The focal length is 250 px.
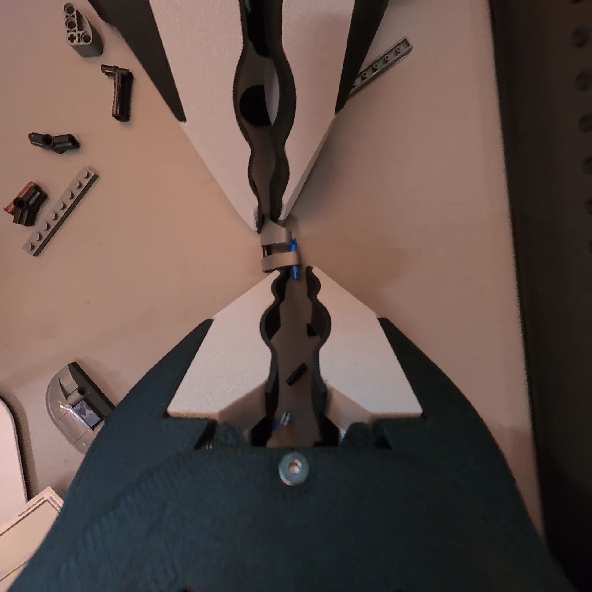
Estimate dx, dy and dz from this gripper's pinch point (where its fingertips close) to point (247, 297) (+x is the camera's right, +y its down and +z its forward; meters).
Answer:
(-0.021, 0.016, -0.045)

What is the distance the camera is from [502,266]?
15.4 cm

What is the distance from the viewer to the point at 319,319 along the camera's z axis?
0.102m

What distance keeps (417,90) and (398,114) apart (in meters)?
0.018

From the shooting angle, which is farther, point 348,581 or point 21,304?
point 21,304

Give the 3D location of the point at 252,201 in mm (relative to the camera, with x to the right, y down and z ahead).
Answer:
(-22, -46, 122)

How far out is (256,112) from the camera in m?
0.149

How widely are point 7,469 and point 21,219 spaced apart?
0.158 metres

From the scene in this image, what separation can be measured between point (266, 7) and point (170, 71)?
1.56 inches

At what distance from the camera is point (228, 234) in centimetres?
15.5

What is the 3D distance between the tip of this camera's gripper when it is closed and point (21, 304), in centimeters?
17.6

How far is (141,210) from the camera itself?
15.5 cm

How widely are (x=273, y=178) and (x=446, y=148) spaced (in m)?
0.110

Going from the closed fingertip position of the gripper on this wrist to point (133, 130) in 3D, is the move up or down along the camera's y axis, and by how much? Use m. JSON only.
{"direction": "up", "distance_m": 0.086}

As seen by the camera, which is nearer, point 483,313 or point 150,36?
point 150,36

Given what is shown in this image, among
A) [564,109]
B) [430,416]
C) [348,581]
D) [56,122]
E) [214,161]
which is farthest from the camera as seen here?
[56,122]

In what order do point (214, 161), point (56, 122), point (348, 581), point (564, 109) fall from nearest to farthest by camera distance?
point (348, 581) → point (214, 161) → point (564, 109) → point (56, 122)

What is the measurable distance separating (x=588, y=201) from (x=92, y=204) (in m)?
0.284

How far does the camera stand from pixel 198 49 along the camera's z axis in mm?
78

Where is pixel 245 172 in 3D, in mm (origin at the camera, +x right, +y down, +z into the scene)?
(-23, -55, 110)

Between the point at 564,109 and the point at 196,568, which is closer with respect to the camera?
the point at 196,568

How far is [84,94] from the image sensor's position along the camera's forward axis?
0.152 m

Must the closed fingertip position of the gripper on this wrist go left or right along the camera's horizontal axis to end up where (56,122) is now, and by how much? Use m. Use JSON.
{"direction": "left", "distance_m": 0.147}

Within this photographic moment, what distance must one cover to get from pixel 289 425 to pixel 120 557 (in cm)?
13.0

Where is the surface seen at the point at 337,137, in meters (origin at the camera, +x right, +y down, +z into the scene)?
(0.025, -0.097, 0.152)

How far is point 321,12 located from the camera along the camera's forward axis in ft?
0.264

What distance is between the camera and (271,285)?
0.377 feet
